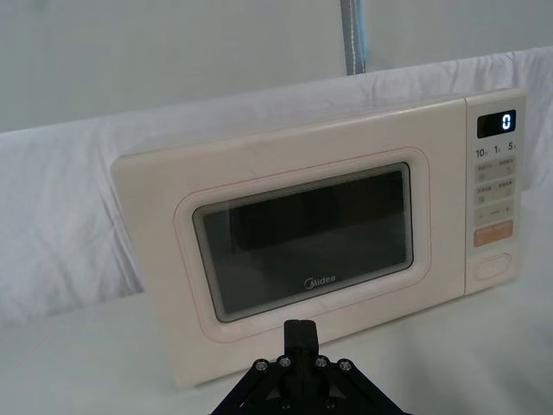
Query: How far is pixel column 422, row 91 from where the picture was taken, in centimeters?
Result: 73.6 cm.
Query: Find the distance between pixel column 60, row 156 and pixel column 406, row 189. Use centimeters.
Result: 55.5 cm.
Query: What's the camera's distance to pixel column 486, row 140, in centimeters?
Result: 37.8 cm.
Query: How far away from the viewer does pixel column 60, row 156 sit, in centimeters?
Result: 57.7 cm.
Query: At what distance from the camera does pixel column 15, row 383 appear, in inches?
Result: 16.9 in.
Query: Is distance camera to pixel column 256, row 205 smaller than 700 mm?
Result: Yes.
